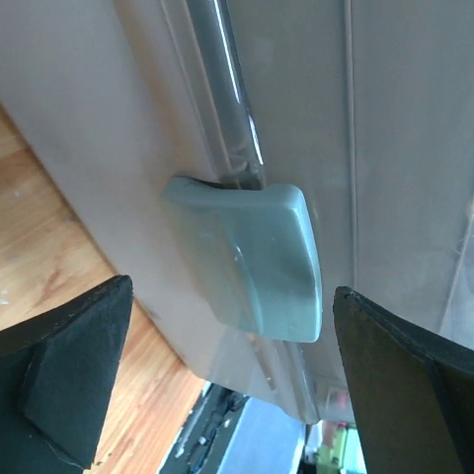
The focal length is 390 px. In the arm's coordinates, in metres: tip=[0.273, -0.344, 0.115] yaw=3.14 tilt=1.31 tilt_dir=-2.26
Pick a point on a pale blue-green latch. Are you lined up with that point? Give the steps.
Pale blue-green latch: at (248, 241)
Spot straight below the gripper: (34, 270)
Offset right in the image ≈ -0.003 m
Offset up in the image ≈ 0.018 m
Image right, in the arm's axes = (cos(yaw), sin(yaw)) = (cos(3.14), sin(3.14)) = (-1.000, 0.002)
Image up, in the arm's axes = (-sin(yaw), cos(yaw)) = (-0.002, -1.000)
Move = offset right · image right + offset up · image up = -0.003 · (-1.000, 0.002) + 0.018 · (-0.002, -1.000) = (0.003, -0.018) m
Goal = tip + move = (0.273, -0.344) + (0.003, -0.018) = (0.276, -0.362) m
Length of the move = √(0.003² + (-0.018)²) = 0.018 m
Lined up (within 0.02 m)? 0.018 < 0.02, so yes
